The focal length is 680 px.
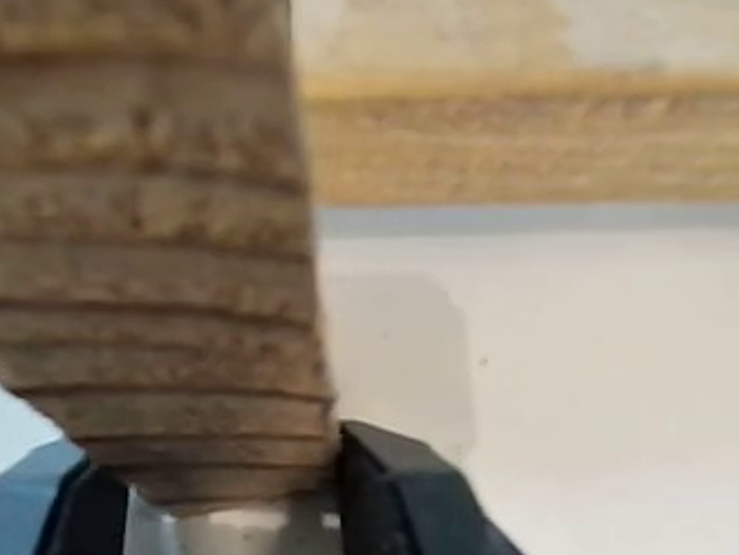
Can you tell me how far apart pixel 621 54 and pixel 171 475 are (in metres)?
0.081

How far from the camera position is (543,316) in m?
0.109

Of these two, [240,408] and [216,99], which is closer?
[216,99]

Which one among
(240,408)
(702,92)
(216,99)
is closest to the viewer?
(216,99)

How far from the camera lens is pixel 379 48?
0.102m

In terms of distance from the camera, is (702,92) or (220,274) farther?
(702,92)

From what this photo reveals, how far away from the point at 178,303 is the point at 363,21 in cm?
6.5

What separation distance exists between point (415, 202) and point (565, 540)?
0.179 feet

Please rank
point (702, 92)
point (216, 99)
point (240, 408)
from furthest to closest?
point (702, 92) > point (240, 408) > point (216, 99)

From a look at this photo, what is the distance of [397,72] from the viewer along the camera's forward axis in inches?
3.92

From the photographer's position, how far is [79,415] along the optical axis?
6.0 centimetres

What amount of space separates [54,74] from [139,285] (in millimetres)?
17

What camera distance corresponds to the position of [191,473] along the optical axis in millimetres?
79

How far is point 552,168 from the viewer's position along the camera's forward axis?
0.111m

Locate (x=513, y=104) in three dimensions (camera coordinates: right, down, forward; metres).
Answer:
(0.019, -0.023, 0.102)

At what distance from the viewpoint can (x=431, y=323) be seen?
10.8 cm

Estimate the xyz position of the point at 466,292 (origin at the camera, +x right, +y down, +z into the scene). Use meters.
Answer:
(0.015, 0.003, 0.111)

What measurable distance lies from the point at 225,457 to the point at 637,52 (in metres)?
0.076

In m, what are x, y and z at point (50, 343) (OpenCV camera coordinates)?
(-0.026, 0.005, 0.053)

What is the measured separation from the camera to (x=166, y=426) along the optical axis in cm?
6.5

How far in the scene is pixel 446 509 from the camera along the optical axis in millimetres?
69

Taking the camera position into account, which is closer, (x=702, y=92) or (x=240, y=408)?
(x=240, y=408)

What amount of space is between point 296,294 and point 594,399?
2.40 inches
